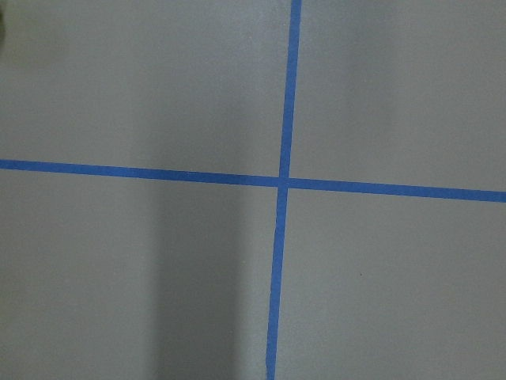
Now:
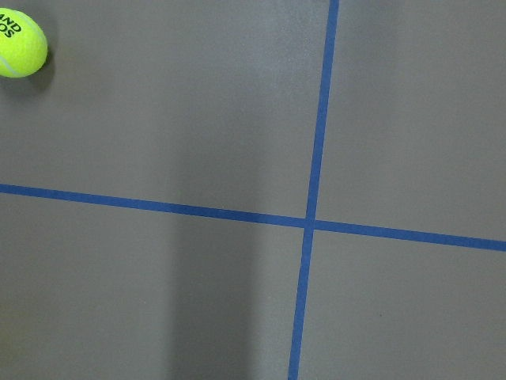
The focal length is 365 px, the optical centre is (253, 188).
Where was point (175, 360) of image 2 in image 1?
[151, 330]
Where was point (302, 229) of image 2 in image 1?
[276, 189]
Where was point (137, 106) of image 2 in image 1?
[95, 66]
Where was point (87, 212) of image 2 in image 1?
[49, 181]
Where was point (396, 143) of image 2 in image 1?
[371, 93]
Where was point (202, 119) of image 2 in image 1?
[164, 76]
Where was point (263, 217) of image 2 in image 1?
[235, 177]
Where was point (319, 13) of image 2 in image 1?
out of view
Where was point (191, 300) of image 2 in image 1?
[164, 268]
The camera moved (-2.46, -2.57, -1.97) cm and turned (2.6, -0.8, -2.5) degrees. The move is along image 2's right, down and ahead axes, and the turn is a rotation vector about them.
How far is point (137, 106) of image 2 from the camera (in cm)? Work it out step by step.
Match in image 1: (95, 66)
Lens distortion: small
Without the rotation = (95, 66) rotated by (-2.6, 0.8, 2.5) degrees = (108, 78)
Parallax in x = 108 - 137 = -29 px
Pixels from centre = 108 - 253 = -145 px
Depth = (focal length * move right - pixels from centre * move ahead) / parallax = (365 * (-2.46) - (-145) * (-1.97)) / (-29) = (-897.9 - 285.65) / (-29) = -1183.55 / (-29) = 40.8 cm
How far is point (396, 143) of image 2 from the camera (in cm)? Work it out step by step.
Match in image 1: (371, 93)
Lens distortion: small
Without the rotation = (371, 93) rotated by (-2.6, 0.8, 2.5) degrees = (379, 115)
Parallax in y = 115 - 143 = -28 px
Pixels from centre = 115 - 188 = -73 px
Depth = (focal length * move down - pixels from centre * move ahead) / parallax = (365 * (-2.57) - (-73) * (-1.97)) / (-28) = (-938.05 - 143.81) / (-28) = -1081.86 / (-28) = 38.6 cm
